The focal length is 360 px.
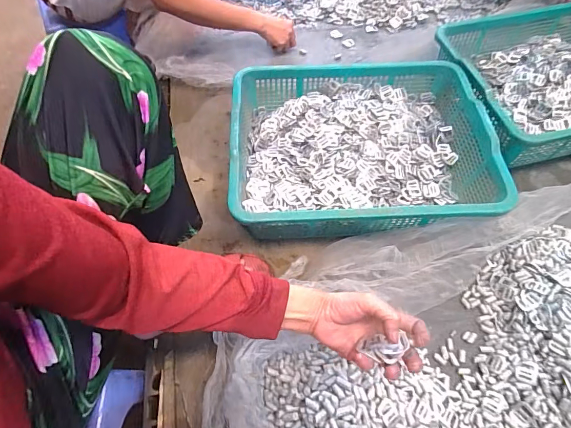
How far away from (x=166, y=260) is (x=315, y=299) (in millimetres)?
168

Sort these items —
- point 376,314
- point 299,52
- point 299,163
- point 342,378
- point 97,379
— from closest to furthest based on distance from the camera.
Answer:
point 376,314, point 97,379, point 342,378, point 299,163, point 299,52

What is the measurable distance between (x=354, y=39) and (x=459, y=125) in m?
0.454

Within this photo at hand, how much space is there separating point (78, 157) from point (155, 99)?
9.4cm

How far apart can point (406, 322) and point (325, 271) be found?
19.5 cm

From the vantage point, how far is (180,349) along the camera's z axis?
578mm

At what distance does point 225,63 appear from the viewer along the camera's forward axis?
91.7 centimetres

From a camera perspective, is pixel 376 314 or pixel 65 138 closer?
pixel 65 138

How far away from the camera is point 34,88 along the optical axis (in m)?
0.308

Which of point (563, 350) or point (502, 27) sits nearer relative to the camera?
point (563, 350)

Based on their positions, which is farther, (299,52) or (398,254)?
(299,52)

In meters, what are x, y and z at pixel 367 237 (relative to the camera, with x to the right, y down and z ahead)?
(0.151, 0.044, 0.662)

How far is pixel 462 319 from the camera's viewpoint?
0.603m

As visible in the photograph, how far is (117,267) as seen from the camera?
294 millimetres

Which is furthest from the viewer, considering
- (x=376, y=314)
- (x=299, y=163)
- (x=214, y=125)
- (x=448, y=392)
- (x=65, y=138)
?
(x=214, y=125)

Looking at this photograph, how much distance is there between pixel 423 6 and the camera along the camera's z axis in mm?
1123

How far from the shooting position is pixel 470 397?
1.766 ft

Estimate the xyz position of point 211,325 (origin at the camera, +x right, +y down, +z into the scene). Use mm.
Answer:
(-77, 116, 373)

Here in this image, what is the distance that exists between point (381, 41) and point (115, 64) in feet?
3.047

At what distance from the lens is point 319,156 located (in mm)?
667

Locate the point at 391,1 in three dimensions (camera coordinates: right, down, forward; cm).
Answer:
(32.7, -65.2, 109.8)

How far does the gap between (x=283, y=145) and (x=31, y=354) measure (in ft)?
1.715

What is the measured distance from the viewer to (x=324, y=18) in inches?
42.78
